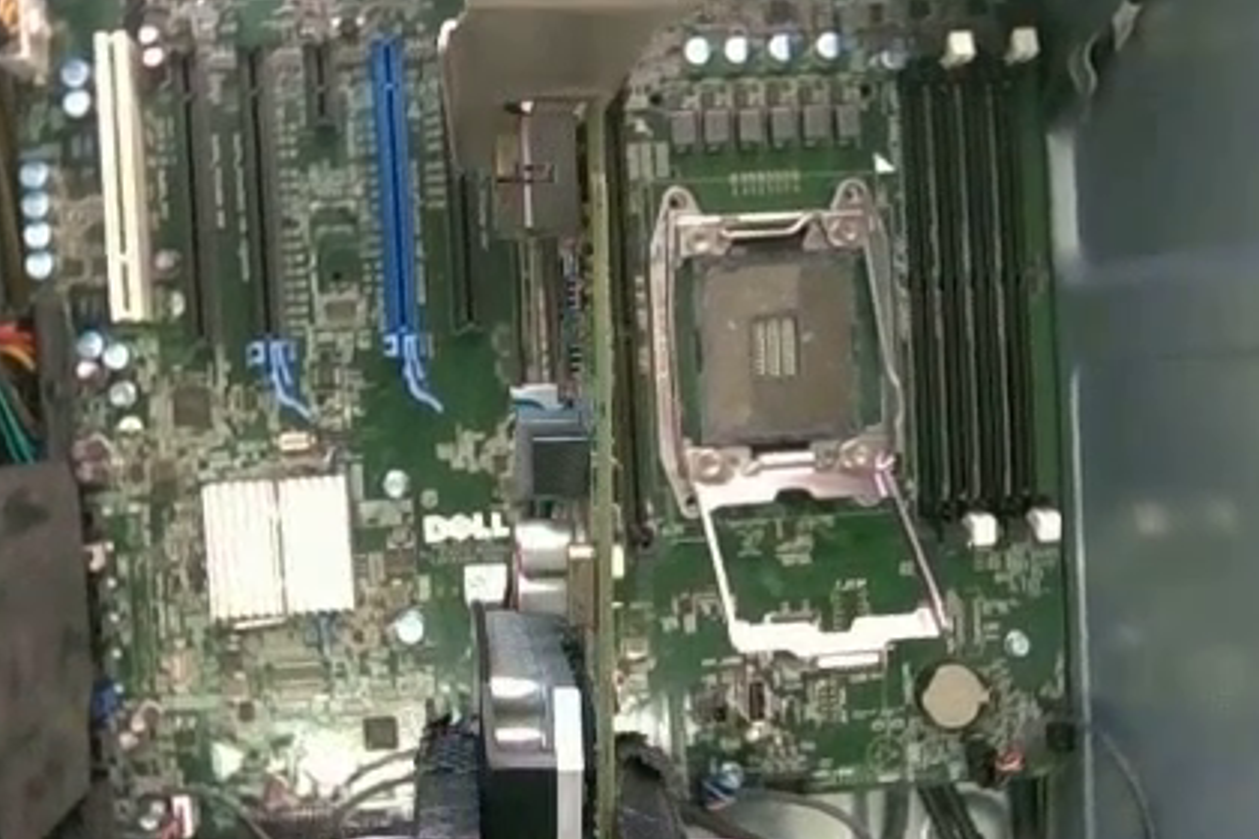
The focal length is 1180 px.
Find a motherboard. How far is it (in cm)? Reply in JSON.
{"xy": [322, 361], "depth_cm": 36.6}
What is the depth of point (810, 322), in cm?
37.0
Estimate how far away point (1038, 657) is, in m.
0.38
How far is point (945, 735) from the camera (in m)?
0.38
